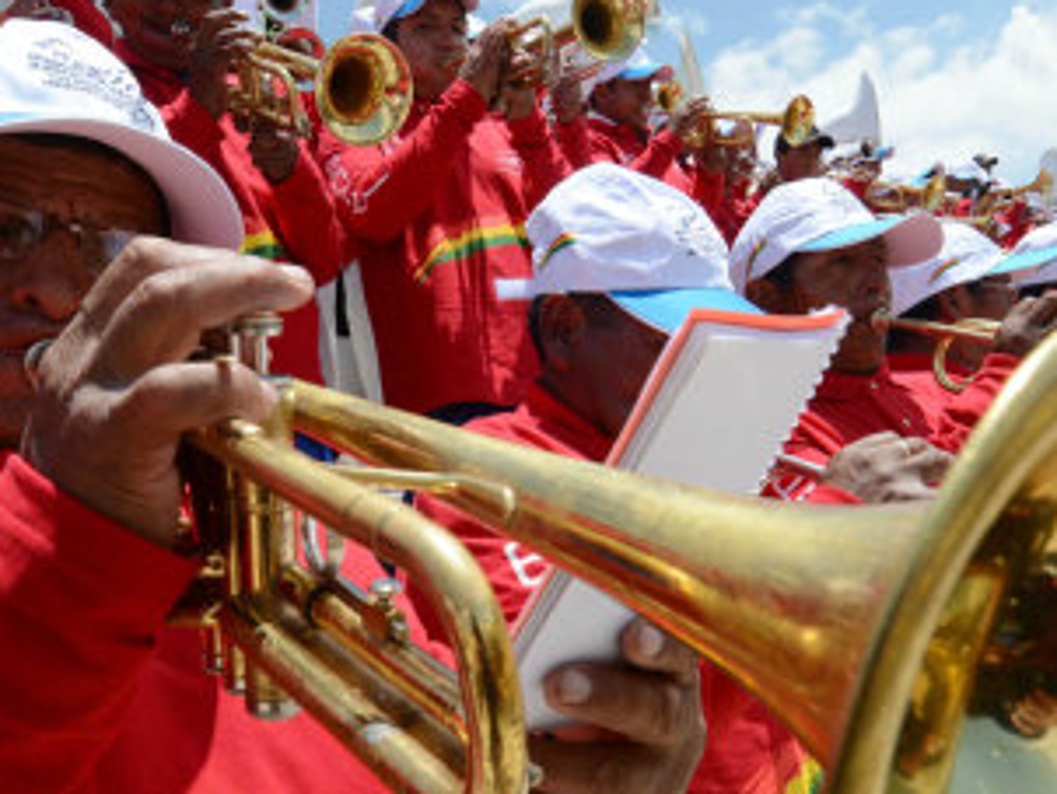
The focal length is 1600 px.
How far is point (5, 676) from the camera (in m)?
0.548
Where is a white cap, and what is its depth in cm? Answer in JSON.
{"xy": [47, 106], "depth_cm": 77.9}
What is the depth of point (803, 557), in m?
0.585
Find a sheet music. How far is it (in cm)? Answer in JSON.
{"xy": [694, 445], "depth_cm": 71.6}
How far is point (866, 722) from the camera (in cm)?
53.9
